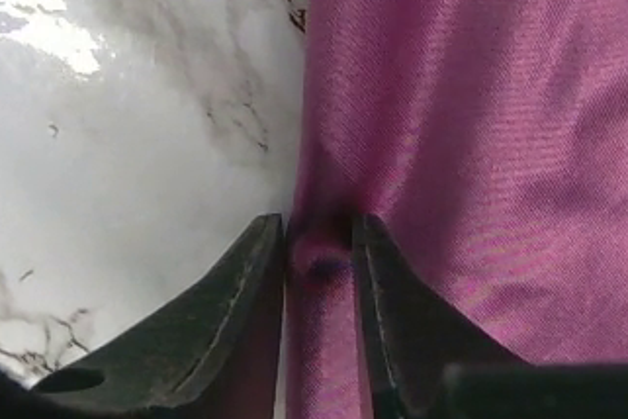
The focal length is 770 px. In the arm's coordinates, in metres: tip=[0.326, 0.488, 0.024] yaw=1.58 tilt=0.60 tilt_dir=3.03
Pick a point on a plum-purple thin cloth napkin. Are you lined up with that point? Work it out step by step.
Plum-purple thin cloth napkin: pixel (597, 49)
Spot straight below the gripper: (316, 229)
Offset right in the picture ≈ 0.053 m
Offset up in the picture ≈ 0.034 m
Picture right, in the arm's axes = (cos(yaw), sin(yaw)) = (cos(1.58), sin(1.58)) = (-0.009, 1.000)
Picture up, in the arm's axes = (-sin(yaw), cos(yaw)) = (-1.000, -0.009)
Move = offset right * picture right + offset up * picture up = 0.053 * (-0.009, 1.000) + 0.034 * (-1.000, -0.009) = (-0.034, 0.053) m
Goal = tip + move = (0.326, 0.488) + (-0.034, 0.053) = (0.292, 0.541) m
Distance to move = sqrt((-0.034)^2 + 0.053^2) = 0.063 m
Lined up (within 0.02 m)? 0.063 >= 0.02, so no
